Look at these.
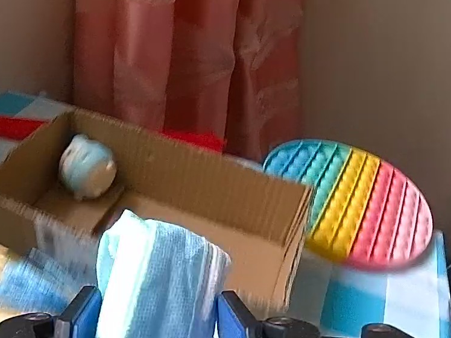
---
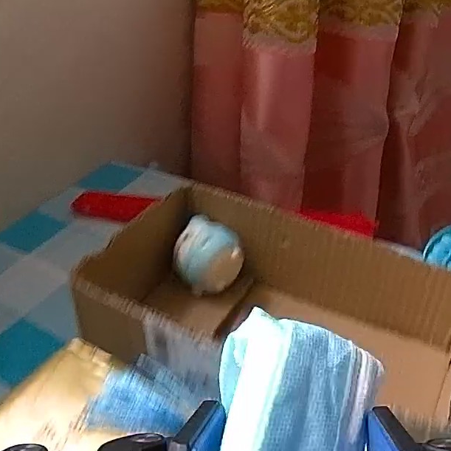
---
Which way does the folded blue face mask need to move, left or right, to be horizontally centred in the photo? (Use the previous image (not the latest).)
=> right
